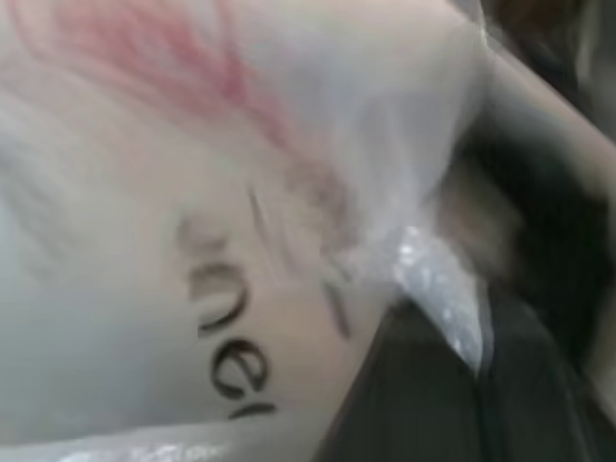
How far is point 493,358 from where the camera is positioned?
75mm

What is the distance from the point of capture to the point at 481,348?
0.248ft

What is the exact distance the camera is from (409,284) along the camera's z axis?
0.082 meters

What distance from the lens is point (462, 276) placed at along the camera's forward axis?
0.265 ft

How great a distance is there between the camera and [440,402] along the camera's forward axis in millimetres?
66

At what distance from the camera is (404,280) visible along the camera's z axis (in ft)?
0.276

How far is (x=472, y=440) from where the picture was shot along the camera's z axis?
62mm

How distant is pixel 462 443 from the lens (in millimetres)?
62
